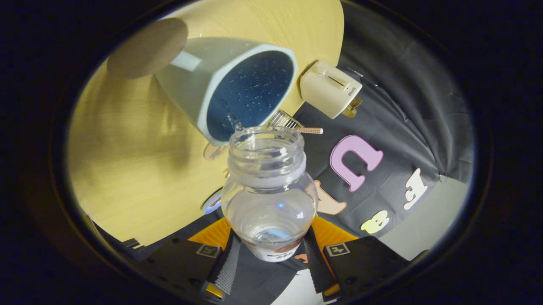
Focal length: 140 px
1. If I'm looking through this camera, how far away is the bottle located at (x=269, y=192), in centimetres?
7.8 centimetres.
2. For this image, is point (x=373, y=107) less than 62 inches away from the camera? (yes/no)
yes
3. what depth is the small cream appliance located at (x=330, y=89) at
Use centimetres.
Close to 30.7 centimetres.
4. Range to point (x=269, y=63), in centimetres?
Roughly 7.2 centimetres.
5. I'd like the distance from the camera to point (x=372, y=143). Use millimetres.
Estimated at 696 millimetres.
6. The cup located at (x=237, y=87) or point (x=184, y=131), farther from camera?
Point (x=184, y=131) is more distant.
